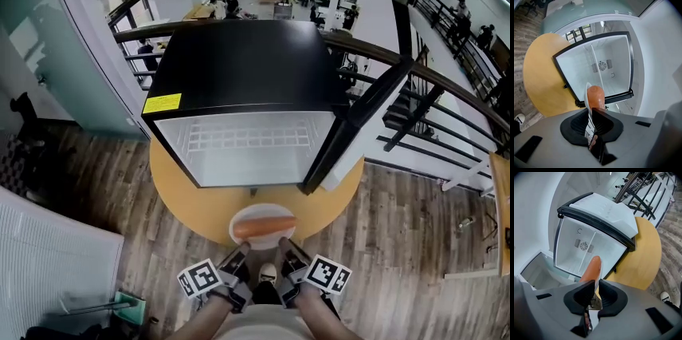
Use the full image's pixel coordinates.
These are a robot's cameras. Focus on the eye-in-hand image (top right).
Pixel (606,95) or the plate at (585,98): which one is farther away from the camera?
=> Pixel (606,95)
How far away from the viewer does pixel (568,67) sit? No need to be exact.
=> 320mm
Need depth of pixel (610,55) from the camera. No need to be exact.
=> 428mm
